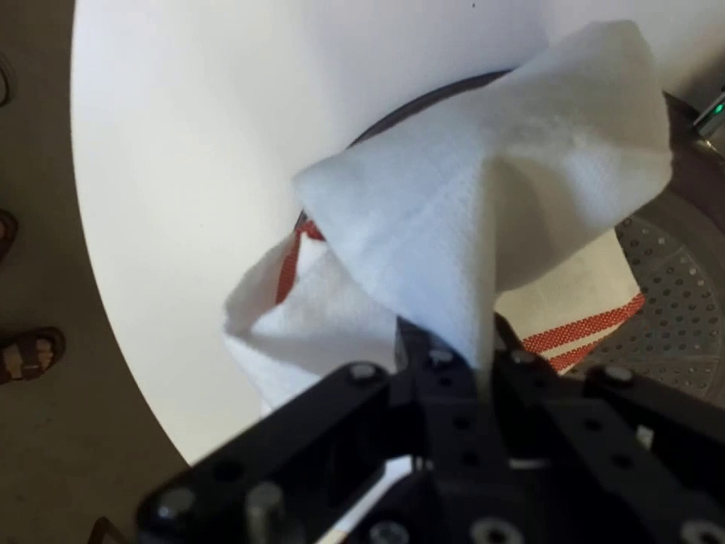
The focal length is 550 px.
farther from camera: the towel at (420,218) than pixel (223,216)?
No.
20 centimetres — is pixel (724,360) closer than that to the camera?
No.
Compare the depth of pixel (479,311) and pixel (685,45). Which is farther?
pixel (685,45)
Going by depth from the camera, is pixel (647,283) the nearer one relative to pixel (181,92)?
Yes.
Pixel (78,360) — depth (centimetres)? Digits only.
138.4
What is the Euclidean distance between pixel (223,216) and the towel at (420,218) (centimetres)? Digits only.
25.7
